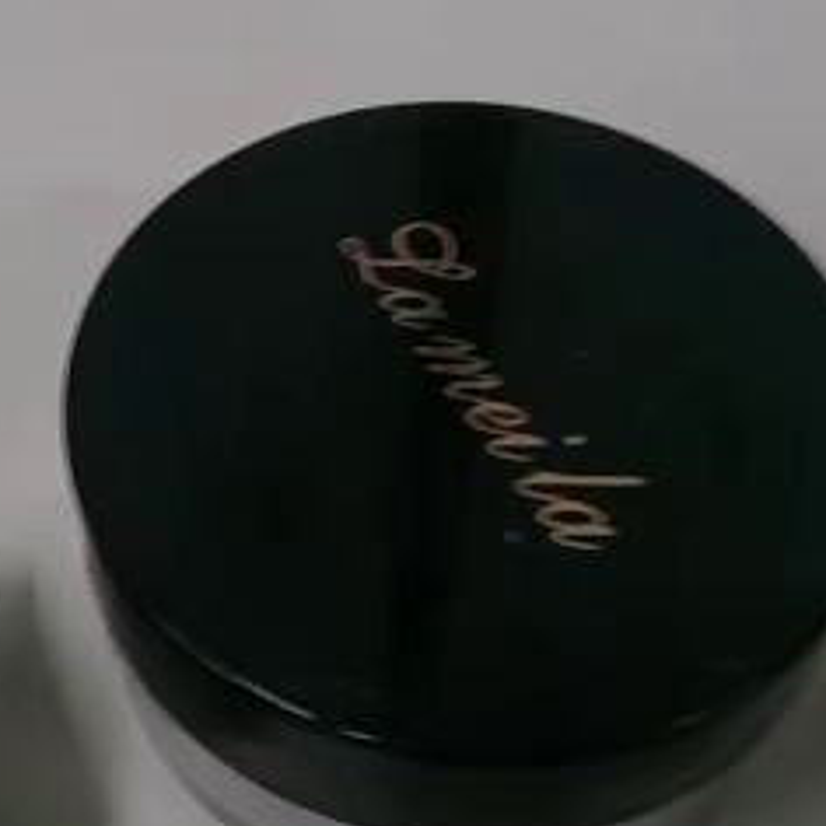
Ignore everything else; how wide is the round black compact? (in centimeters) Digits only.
4.9

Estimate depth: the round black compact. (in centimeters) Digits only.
8.4

